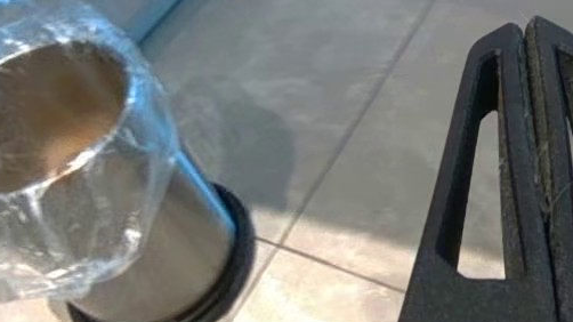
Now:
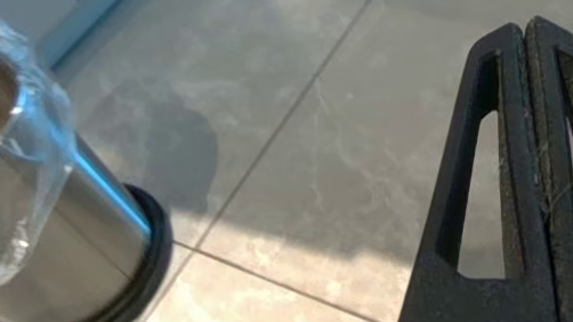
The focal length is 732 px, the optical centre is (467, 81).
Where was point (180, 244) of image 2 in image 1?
[264, 241]
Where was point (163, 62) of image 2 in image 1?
[230, 60]
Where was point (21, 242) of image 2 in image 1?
[134, 233]
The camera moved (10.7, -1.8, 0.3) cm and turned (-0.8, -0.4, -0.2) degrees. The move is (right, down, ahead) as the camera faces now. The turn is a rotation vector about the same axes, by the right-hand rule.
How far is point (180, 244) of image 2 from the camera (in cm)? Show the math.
In image 1: (264, 241)
Lens distortion: small
Corrected for the turn = (264, 241) rotated by (0.8, 0.4, 0.2) degrees = (270, 229)
Disparity in x = 270 - 180 = 90 px
Pixels from centre = 270 - 467 = -197 px
Depth = (focal length * move right - pixels from centre * move ahead) / disparity = (732 * 10.7 - (-197) * 0.3) / 90 = (7832.4 - (-59.1)) / 90 = 7891.5 / 90 = 87.7 cm
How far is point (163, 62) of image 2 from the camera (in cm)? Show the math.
In image 1: (230, 60)
Lens distortion: small
Corrected for the turn = (230, 60) rotated by (0.8, 0.4, 0.2) degrees = (236, 49)
Disparity in x = 236 - 163 = 73 px
Pixels from centre = 236 - 467 = -231 px
Depth = (focal length * move right - pixels from centre * move ahead) / disparity = (732 * 10.7 - (-231) * 0.3) / 73 = (7832.4 - (-69.3)) / 73 = 7901.7 / 73 = 108.2 cm
